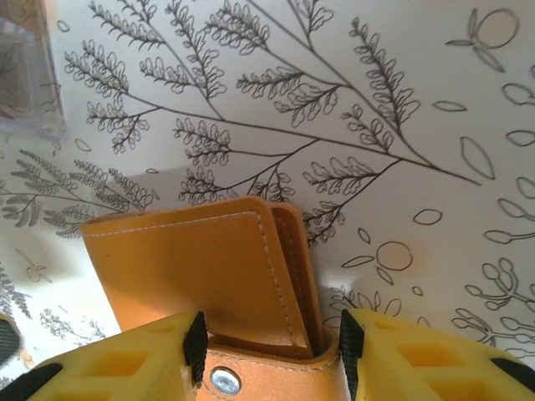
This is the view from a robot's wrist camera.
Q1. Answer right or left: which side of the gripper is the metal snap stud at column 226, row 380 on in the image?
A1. left

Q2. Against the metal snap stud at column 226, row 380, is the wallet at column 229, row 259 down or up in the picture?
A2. up

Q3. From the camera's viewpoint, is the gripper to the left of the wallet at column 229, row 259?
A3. No.

